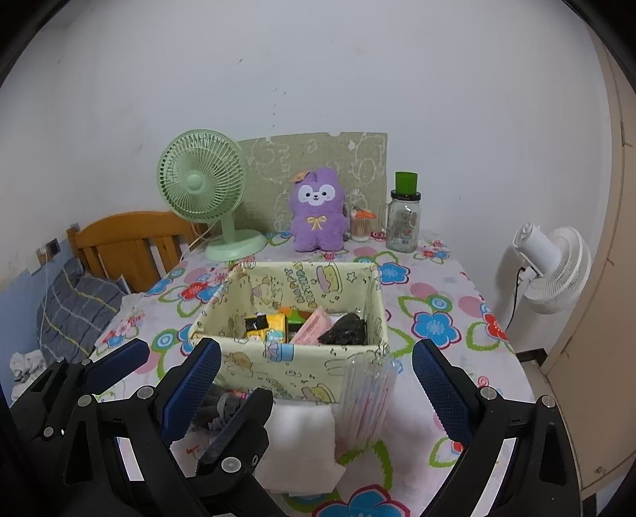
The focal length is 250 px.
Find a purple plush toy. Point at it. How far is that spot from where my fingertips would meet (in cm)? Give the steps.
Where the fingertips would meet: pixel (318, 340), depth ≈ 12.9 cm
Purple plush toy: pixel (318, 223), depth ≈ 56.1 cm
Forward = object depth - fingertip depth = 56.1 - 12.9 = 43.2 cm
Right of the fingertips ≈ 0.6 cm
Down from the fingertips ≈ -15.0 cm
Total distance = √(forward² + right² + down²) = √(43.2² + 0.6² + (-15.0)²) = 45.7 cm
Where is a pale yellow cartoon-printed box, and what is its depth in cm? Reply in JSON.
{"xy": [301, 372], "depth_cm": 21.6}
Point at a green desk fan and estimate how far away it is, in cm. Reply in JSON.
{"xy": [202, 171], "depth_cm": 42.9}
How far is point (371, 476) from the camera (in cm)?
16.8
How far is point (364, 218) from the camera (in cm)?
55.7
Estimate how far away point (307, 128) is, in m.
0.570
